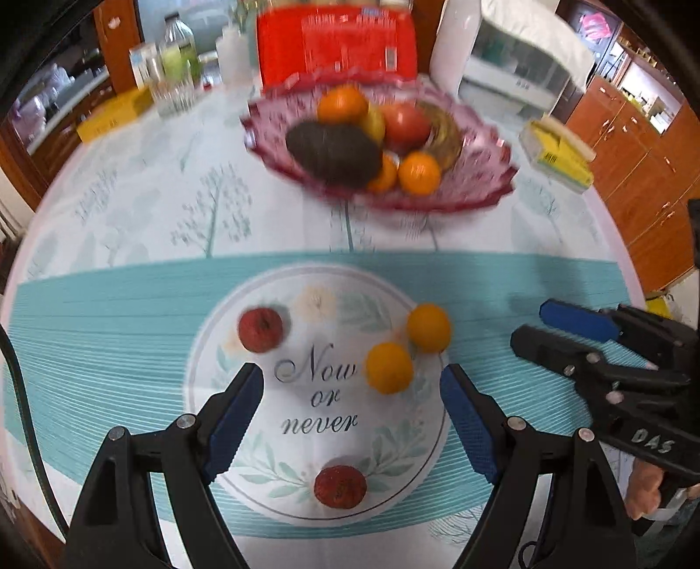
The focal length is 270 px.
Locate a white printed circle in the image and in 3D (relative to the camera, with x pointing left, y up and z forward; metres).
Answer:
[315,394], at (0.023, -0.068, 0.178)

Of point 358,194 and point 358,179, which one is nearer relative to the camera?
point 358,194

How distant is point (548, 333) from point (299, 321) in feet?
0.539

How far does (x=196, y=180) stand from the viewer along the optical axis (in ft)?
0.810

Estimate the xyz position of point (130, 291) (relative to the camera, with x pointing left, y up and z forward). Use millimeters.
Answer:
(202, 5, 190)

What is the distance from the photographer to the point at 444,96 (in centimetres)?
26.4

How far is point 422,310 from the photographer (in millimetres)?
185

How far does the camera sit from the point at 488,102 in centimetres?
36.2

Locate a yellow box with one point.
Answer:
(112, 121)

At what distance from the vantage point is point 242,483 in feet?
0.478

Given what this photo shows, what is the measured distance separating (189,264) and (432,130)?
28.5 cm

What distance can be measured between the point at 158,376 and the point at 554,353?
10.22 inches

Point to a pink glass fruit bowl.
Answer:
[473, 193]

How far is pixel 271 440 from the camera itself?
16.2 centimetres

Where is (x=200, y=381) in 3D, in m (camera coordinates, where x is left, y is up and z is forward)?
(0.110, -0.062, 0.172)

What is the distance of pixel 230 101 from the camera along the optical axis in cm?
32.6

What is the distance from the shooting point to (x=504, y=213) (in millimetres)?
271

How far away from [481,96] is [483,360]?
1.551 feet

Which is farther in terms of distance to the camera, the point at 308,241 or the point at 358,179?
the point at 308,241

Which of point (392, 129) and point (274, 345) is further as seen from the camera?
point (392, 129)

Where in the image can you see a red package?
[337, 48]

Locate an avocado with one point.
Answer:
[333, 151]
